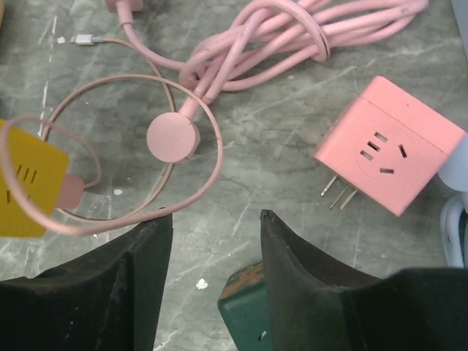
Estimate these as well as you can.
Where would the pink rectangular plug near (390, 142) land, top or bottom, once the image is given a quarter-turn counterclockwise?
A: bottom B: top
B

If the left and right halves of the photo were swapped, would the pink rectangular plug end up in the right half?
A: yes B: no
B

